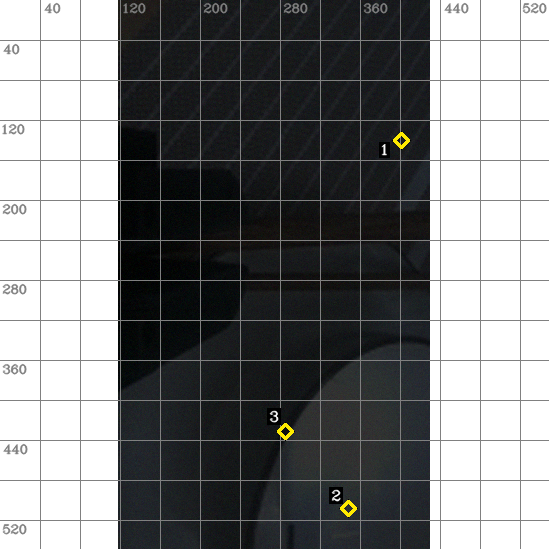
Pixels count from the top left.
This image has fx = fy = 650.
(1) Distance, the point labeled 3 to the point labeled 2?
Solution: Approximately 8.4 cm.
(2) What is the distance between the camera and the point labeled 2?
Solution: That's 26.0 cm.
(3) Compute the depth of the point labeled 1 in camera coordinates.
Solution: The point labeled 1 sits about 32.2 cm away.
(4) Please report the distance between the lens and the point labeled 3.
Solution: Looks like 19.2 cm.
